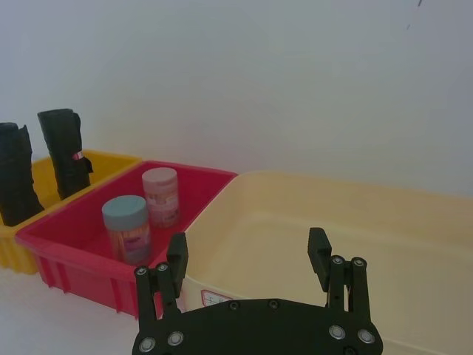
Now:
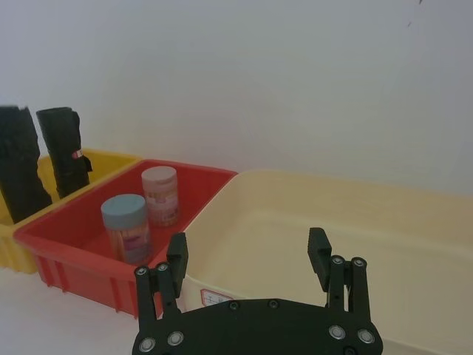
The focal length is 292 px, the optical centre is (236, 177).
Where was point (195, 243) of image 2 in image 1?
[196, 244]
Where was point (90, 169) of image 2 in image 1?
[91, 170]
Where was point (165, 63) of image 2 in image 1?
[166, 64]
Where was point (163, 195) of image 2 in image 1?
[164, 196]
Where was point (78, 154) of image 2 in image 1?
[79, 156]
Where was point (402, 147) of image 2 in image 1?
[402, 148]
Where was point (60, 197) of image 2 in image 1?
[61, 198]
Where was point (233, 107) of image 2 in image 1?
[234, 108]
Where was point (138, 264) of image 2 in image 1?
[138, 264]
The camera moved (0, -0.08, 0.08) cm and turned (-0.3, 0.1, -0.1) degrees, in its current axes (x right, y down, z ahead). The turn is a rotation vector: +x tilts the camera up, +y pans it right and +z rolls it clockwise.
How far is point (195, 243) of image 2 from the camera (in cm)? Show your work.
Match in image 1: (196, 244)
Lens distortion: small
Without the rotation = (196, 244) rotated by (0.3, -0.1, 0.1) degrees = (195, 242)
Disparity in y = 242 - 243 = -1 px, too small to triangulate
Depth by eye ≈ 31.6 cm
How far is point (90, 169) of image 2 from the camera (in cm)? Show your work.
Match in image 1: (91, 170)
Lens distortion: small
Without the rotation = (91, 170) rotated by (0.3, -0.1, 0.1) degrees = (90, 168)
Disparity in y = 168 - 169 = -1 px, too small to triangulate
Depth by eye ≈ 48.8 cm
